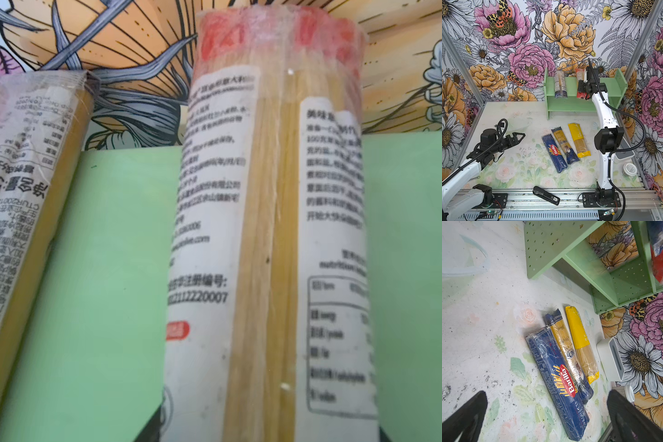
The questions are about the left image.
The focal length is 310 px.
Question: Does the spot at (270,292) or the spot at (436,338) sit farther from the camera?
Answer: spot at (436,338)

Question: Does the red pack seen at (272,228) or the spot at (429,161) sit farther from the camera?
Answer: spot at (429,161)

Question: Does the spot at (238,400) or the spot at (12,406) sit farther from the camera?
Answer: spot at (12,406)

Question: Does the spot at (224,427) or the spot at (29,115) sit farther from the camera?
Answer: spot at (29,115)

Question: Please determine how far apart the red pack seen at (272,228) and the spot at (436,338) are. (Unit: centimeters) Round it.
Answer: 8

